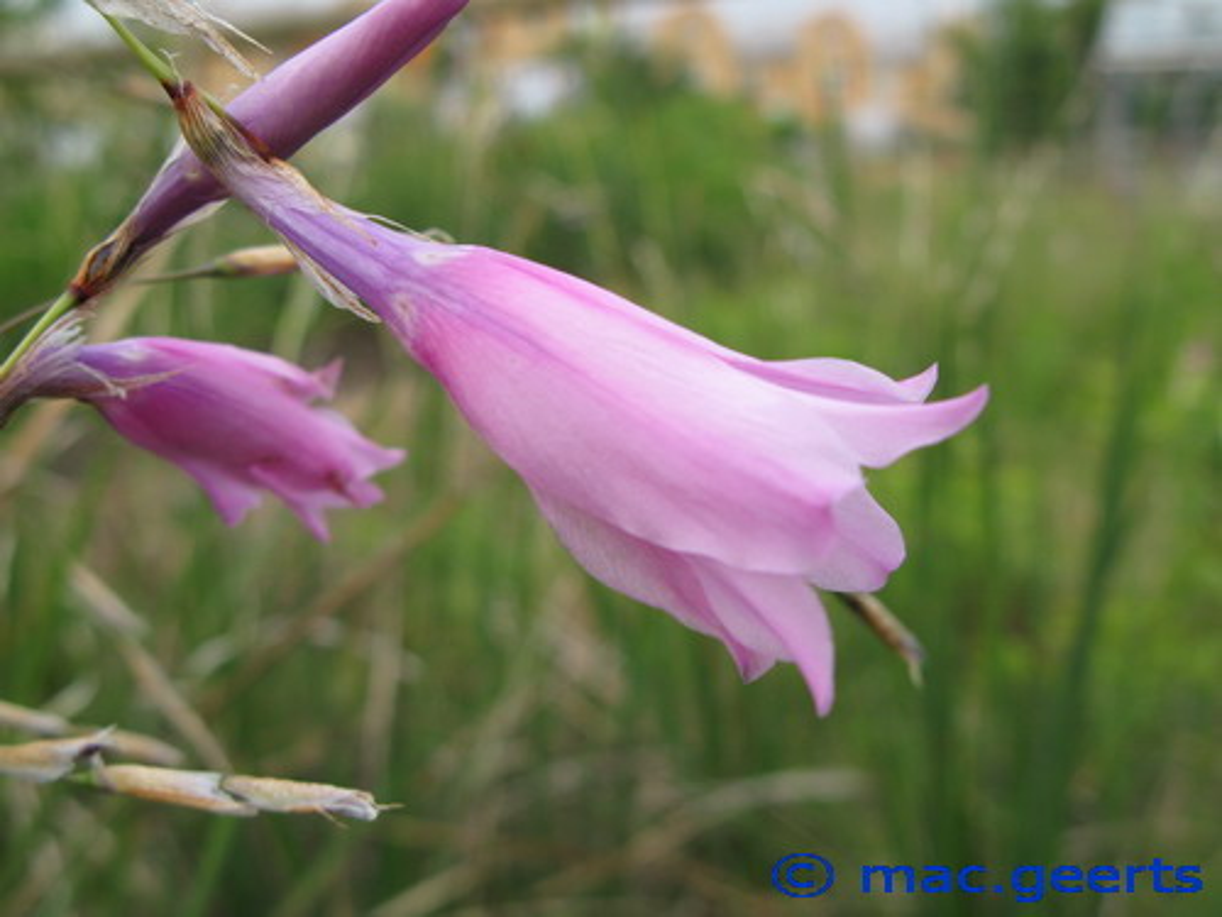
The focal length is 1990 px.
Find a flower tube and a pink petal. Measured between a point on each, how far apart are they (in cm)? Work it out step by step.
Flower tube: at (629, 416), depth ≈ 10.1 cm
Pink petal: at (709, 597), depth ≈ 10.4 cm
Offset in the image plane ≈ 1.0 cm
Depth offset = 10.4 - 10.1 = 0.3 cm
Total distance = sqrt(offset in the image plane^2 + depth offset^2) = sqrt(1.0^2 + 0.3^2) = 1.0 cm
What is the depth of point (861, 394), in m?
0.108
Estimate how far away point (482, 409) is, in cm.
10.6
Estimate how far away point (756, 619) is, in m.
0.104
